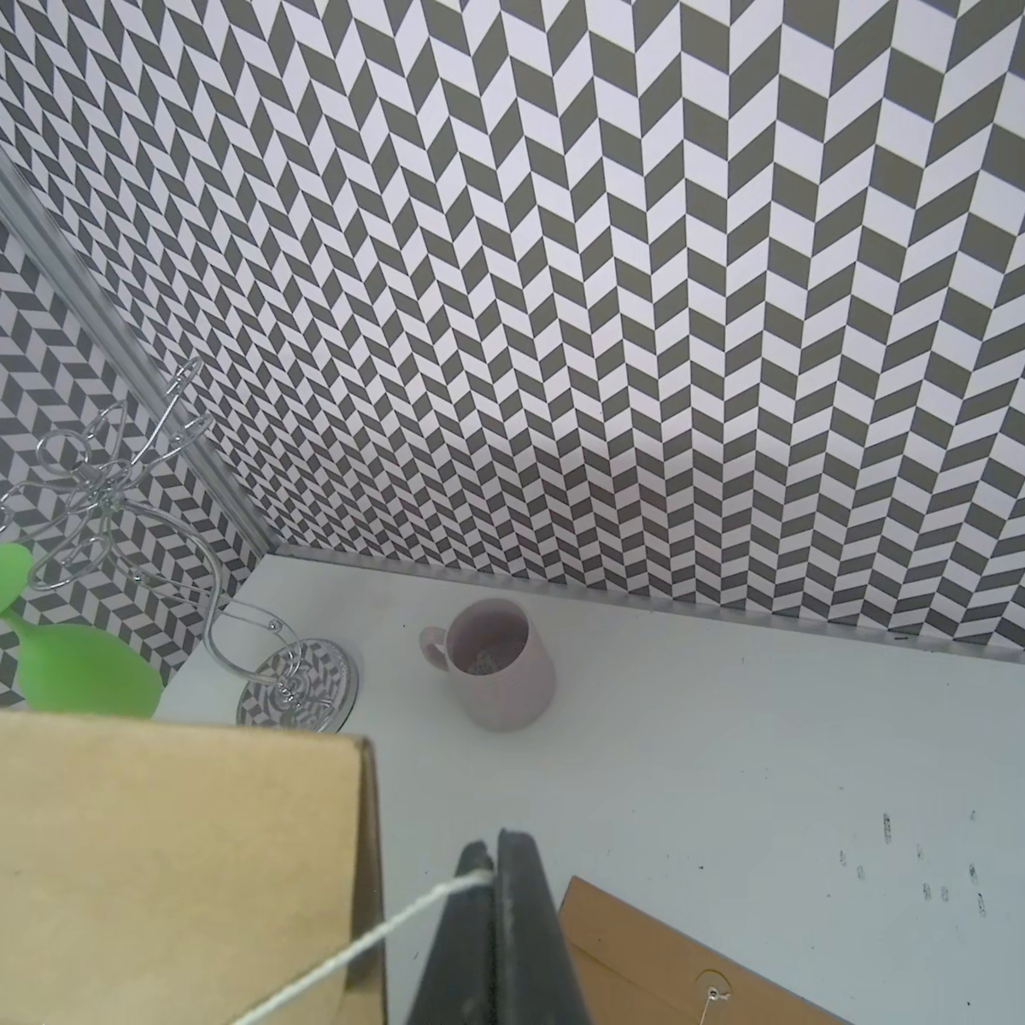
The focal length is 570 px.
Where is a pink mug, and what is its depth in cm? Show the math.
Location: (518, 667)
Edges: (454, 689), (539, 639)
Span in pixels = sqrt((539 - 454)^2 + (689 - 639)^2) = 99 px
Physical span ≈ 9.2 cm
Depth = focal length * physical span / span in pixels = 570 * 9.2 / 99 = 53.0 cm
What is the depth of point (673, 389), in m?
0.457
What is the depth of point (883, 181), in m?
0.318
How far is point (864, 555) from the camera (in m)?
0.486
